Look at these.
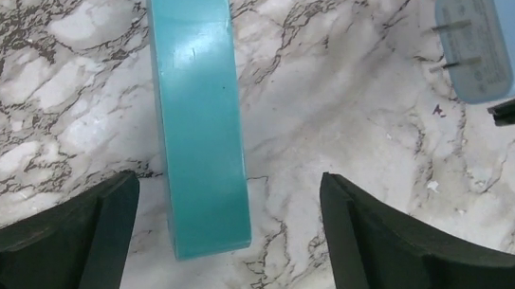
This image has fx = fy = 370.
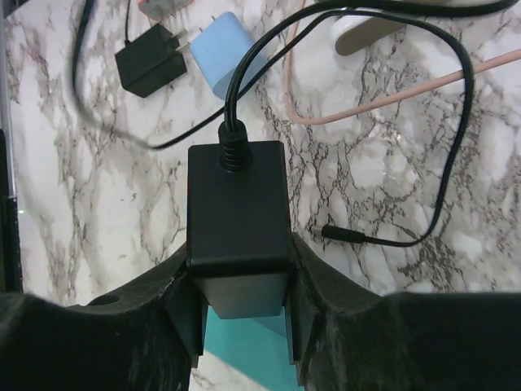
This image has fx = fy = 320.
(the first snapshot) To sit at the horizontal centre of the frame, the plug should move left.
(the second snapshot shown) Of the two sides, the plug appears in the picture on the left.
